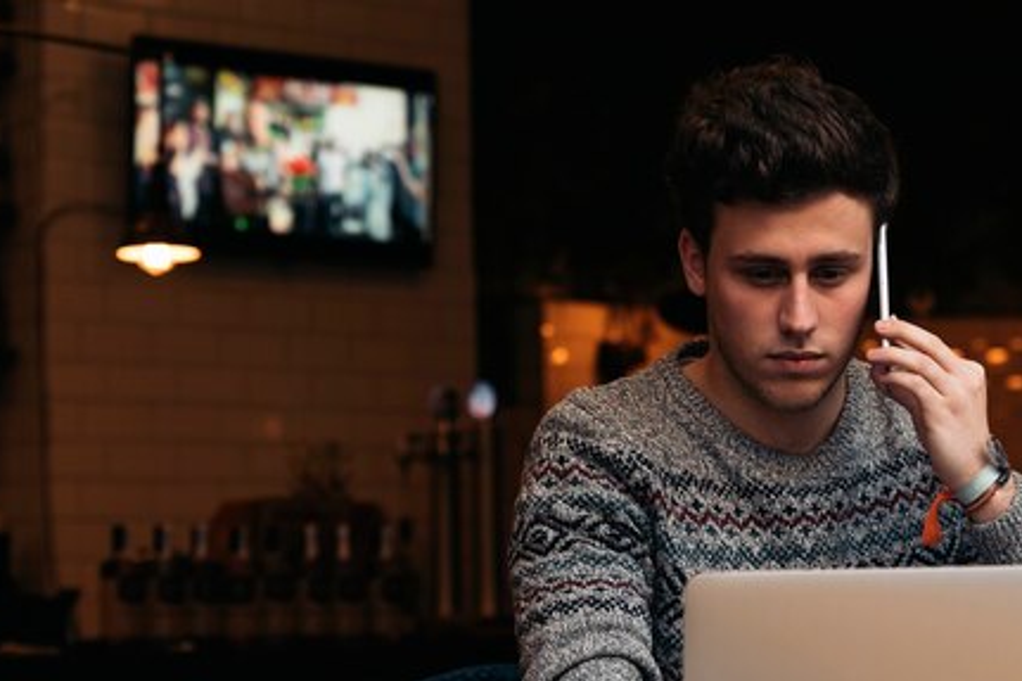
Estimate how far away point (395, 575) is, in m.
6.660
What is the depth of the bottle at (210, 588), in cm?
592.2
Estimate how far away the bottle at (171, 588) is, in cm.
591.8
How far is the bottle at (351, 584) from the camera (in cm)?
621.9
